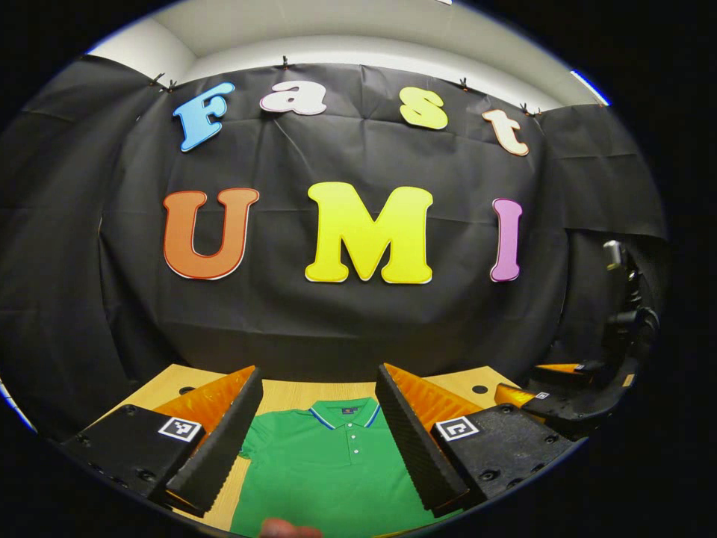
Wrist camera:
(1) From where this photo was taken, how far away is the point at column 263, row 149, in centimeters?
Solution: It's about 57.8 cm away.
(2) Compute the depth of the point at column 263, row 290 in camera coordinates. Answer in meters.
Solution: Depth: 0.573 m.
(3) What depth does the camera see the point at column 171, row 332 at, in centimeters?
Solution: I'd estimate 52.0 cm.
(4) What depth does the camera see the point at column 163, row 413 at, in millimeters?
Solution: Depth: 59 mm.
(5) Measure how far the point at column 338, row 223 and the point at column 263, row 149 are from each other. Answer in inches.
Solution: Estimated: 13.6 in.
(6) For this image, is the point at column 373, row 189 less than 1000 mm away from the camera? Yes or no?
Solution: yes
